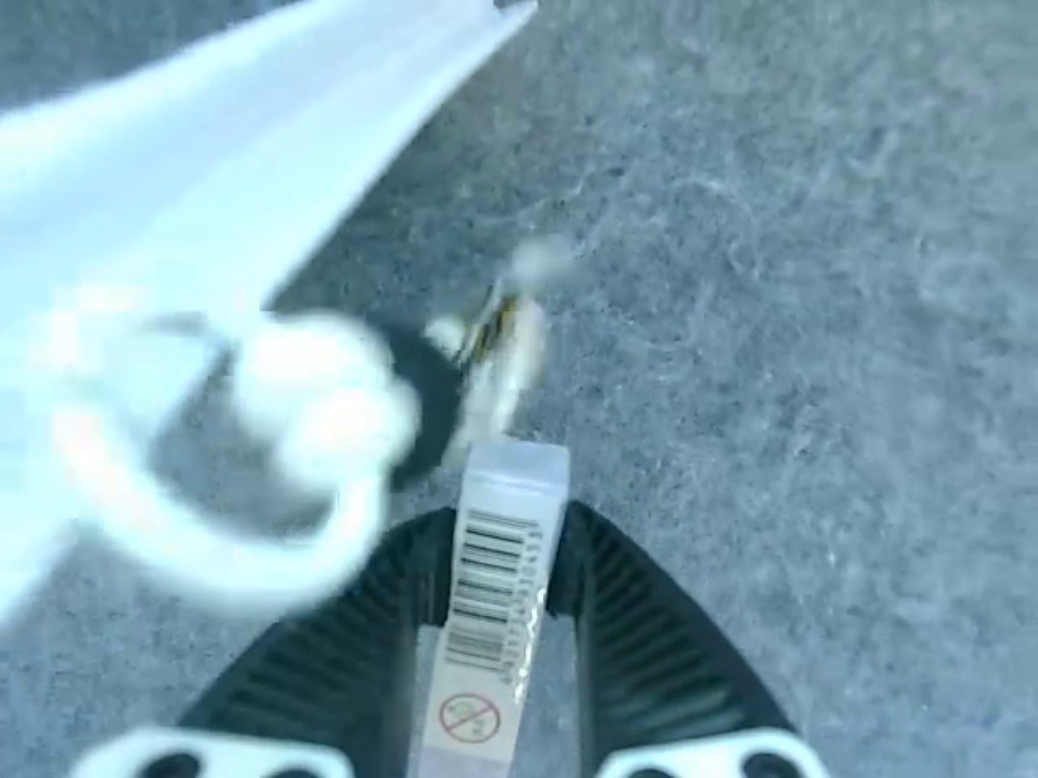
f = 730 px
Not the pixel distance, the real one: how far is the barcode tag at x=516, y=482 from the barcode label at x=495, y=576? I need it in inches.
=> 0.7 inches
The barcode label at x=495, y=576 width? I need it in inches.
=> 0.5 inches
